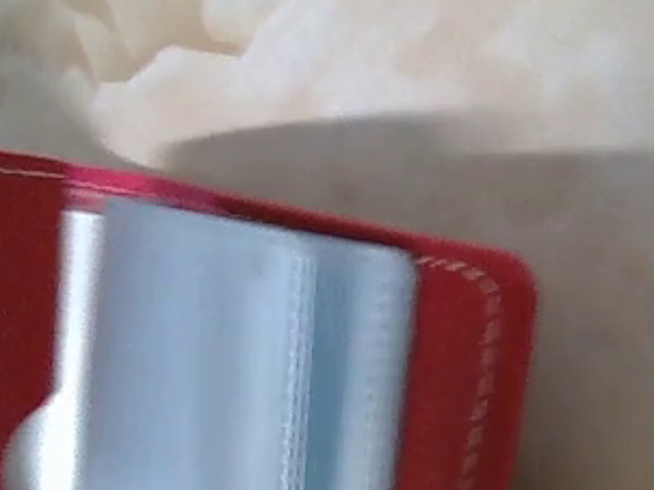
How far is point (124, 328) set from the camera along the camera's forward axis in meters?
0.13

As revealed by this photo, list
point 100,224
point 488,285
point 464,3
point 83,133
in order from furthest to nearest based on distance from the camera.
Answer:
point 83,133 > point 100,224 > point 464,3 > point 488,285

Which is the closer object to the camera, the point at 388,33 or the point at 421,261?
the point at 421,261

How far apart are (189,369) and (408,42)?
5.3cm

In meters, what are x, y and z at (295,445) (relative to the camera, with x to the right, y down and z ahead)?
(-0.004, 0.024, 0.102)

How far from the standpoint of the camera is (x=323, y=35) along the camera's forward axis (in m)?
0.13

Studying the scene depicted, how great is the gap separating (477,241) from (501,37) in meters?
0.03

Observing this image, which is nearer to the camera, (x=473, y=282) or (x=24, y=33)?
(x=473, y=282)

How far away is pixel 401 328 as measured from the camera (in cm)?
9.3

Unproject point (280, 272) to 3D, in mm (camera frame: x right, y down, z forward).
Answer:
(-5, 3, 103)

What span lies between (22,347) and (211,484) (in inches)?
1.75

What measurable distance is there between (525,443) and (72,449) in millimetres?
81

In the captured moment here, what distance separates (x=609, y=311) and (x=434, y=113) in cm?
3.6

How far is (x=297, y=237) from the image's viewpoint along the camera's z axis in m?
0.10

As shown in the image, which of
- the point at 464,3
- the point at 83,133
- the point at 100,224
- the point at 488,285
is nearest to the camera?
the point at 488,285

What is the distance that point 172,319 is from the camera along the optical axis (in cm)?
11.9

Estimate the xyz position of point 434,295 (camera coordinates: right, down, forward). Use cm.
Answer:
(1.2, 0.6, 9.2)

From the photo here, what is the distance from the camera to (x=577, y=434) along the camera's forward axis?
0.335 ft

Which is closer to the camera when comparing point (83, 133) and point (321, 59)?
point (321, 59)

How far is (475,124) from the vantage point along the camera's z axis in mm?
112

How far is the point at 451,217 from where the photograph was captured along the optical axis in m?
0.11

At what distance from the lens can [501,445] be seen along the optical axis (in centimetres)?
9.0
